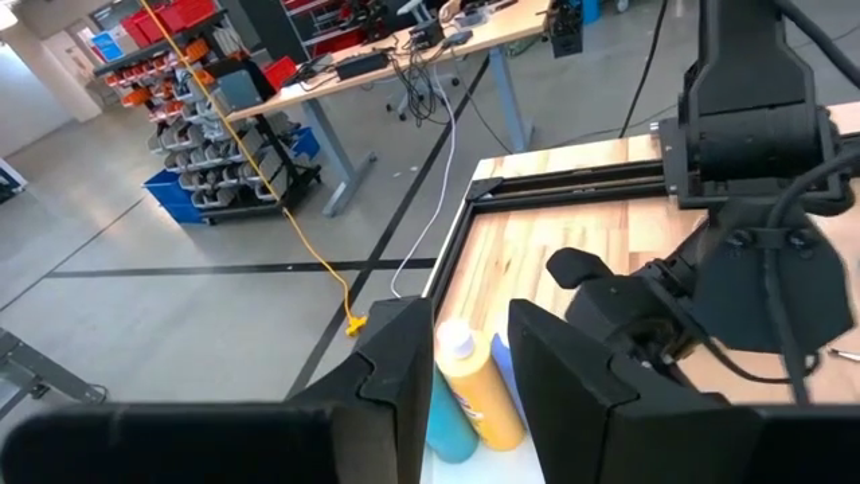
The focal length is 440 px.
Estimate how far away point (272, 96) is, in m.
2.38
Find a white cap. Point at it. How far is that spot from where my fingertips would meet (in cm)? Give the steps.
Where the fingertips would meet: pixel (474, 322), depth ≈ 11.0 cm
White cap: pixel (454, 336), depth ≈ 35.2 cm
Forward = object depth − fingertip depth = 35.2 − 11.0 = 24.2 cm
Right of the fingertips ≈ 0.7 cm
Down from the fingertips ≈ 5.4 cm
Distance = √(forward² + right² + down²) = √(24.2² + 0.7² + 5.4²) = 24.8 cm
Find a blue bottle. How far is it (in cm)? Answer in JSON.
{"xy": [452, 437], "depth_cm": 41.2}
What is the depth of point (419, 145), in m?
3.09
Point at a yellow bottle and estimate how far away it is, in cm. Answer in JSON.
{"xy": [464, 360], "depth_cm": 35.9}
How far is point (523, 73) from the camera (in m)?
3.47
